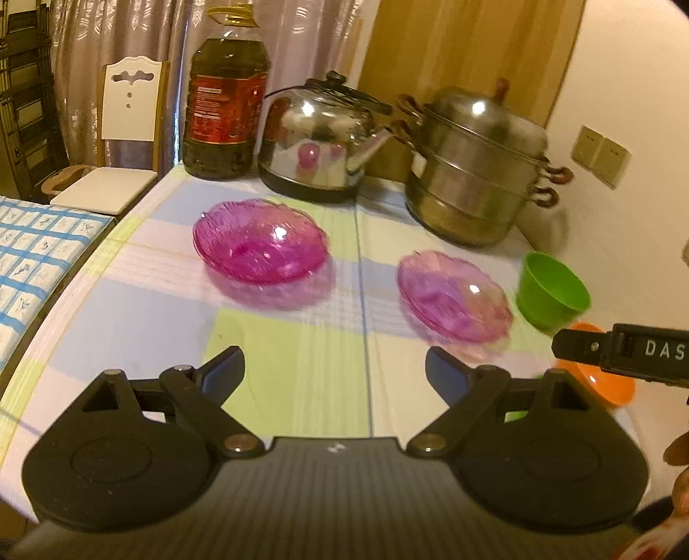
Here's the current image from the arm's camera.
Q1. Could you estimate how far the spot at (306, 104) is from the camera?
A1. Close to 54.8 cm.

Q2. Camera-to-spot at (212, 49) range?
A2. Around 44.9 cm.

Q3. Does the spot at (300, 373) or the spot at (229, 61) sit farther from the camera?
A3. The spot at (229, 61).

Q4. How far is the spot at (480, 390) from me, looking through this camera?
A4. Estimated at 8.2 cm.

